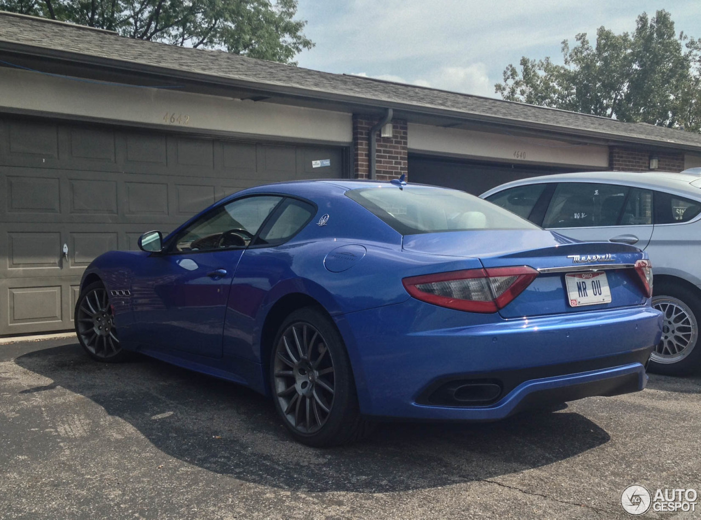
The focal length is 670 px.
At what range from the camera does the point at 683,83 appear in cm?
3834

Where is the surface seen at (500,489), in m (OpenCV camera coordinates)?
(0.67, 1.02, 2.98)

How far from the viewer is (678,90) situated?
3897cm

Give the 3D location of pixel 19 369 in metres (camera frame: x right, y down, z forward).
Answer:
(-2.78, 0.92, 5.60)

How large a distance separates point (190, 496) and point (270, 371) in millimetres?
1045

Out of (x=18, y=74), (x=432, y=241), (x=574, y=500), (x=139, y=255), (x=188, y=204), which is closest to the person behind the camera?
(x=574, y=500)

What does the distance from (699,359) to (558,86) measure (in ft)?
137

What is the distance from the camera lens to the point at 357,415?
3.36 m

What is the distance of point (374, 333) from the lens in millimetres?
3168

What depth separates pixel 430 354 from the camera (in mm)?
3016

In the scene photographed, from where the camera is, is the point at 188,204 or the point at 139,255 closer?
the point at 139,255

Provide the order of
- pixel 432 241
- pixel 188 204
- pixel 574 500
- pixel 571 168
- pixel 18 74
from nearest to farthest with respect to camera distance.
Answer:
pixel 574 500 → pixel 432 241 → pixel 18 74 → pixel 188 204 → pixel 571 168

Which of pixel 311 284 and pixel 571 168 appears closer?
pixel 311 284

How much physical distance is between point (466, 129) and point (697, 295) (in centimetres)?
680

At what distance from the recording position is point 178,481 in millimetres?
3086

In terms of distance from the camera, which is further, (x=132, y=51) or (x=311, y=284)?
(x=132, y=51)

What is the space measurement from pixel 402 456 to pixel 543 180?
3.78 metres

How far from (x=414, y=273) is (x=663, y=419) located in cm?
210

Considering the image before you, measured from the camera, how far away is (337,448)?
3500 millimetres

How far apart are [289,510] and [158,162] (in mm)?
6317

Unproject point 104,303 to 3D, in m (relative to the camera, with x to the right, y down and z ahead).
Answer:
(-2.07, 0.37, 5.61)

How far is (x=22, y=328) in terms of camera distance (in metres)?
7.41

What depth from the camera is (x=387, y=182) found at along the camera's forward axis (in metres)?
4.41
